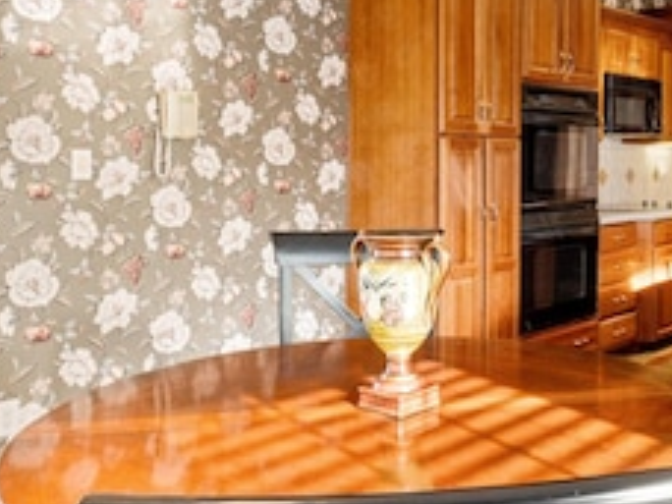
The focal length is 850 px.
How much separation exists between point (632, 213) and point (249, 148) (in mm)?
2543

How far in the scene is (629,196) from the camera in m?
5.74

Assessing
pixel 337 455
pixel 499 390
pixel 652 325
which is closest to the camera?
pixel 337 455

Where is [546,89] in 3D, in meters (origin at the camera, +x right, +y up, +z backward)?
(1.06, 0.81, -4.08)

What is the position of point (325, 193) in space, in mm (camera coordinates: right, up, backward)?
(-20, 278, -3953)

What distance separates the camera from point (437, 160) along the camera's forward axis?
3645mm

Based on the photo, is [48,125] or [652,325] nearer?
[48,125]

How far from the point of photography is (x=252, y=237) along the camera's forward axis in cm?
370

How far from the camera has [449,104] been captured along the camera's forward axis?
3632 mm

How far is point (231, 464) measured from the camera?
4.39 ft

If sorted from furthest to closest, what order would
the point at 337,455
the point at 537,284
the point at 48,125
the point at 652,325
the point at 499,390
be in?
the point at 652,325 > the point at 537,284 > the point at 48,125 > the point at 499,390 > the point at 337,455

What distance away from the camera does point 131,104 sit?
332 cm

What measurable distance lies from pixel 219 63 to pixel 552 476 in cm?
269

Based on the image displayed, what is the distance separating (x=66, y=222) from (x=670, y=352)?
3548mm

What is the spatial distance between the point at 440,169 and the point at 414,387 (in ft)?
7.21

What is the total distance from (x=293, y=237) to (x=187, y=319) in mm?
1194

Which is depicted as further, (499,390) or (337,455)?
(499,390)

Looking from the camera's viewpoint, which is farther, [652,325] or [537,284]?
[652,325]

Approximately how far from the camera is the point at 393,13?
148 inches

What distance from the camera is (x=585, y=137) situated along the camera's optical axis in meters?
4.38

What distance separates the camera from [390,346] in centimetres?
158

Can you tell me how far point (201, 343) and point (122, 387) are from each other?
1.80 metres

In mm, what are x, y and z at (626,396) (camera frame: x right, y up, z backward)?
(542, -267, -1539)
